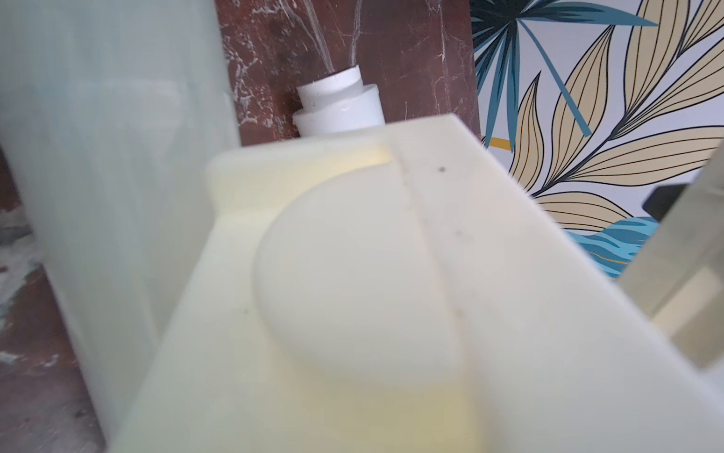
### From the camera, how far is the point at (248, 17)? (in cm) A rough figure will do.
The camera is 18 cm from the point at (248, 17).

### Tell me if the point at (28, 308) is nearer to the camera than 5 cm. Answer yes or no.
no

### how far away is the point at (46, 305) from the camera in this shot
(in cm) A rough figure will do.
Estimated at 12 cm.

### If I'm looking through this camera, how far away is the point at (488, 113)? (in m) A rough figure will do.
About 0.56 m from the camera.

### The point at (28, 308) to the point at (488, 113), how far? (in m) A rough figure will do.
roughly 0.60 m

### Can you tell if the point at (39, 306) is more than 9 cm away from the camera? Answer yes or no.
yes

